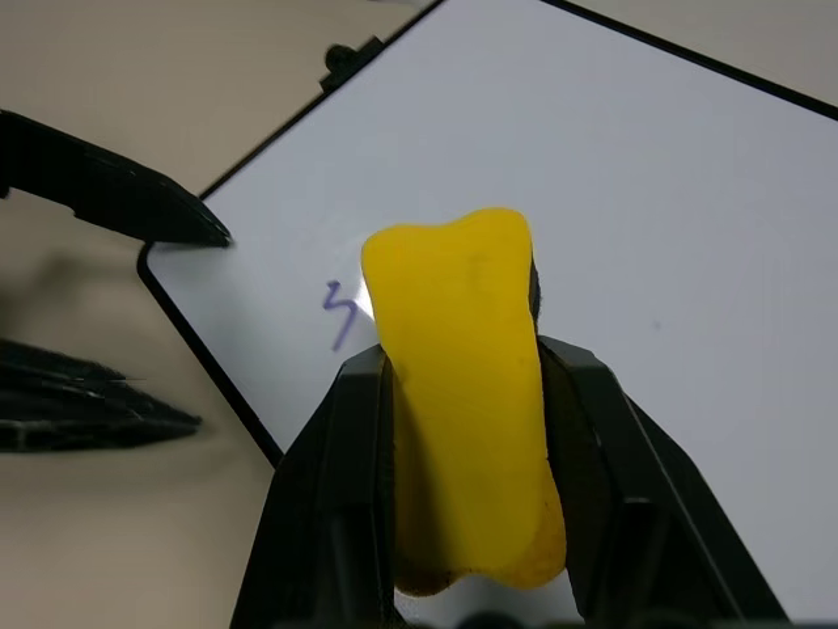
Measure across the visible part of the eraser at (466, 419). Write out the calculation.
Real size ≈ 6.2 cm
Edges: (446, 225), (482, 574)
Size in the image = √((482 - 446)² + (574 - 225)²) = 351 px
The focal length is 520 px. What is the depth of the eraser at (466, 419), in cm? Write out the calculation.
Depth = focal length × real size / size in the image = 520 × 6.2 / 351 = 9.2 cm
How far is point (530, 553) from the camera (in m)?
0.080
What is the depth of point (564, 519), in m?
0.079
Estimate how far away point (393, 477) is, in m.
0.075
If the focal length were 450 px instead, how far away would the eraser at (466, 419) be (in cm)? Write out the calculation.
Depth = focal length × real size / size in the image = 450 × 6.2 / 351 = 7.9 cm
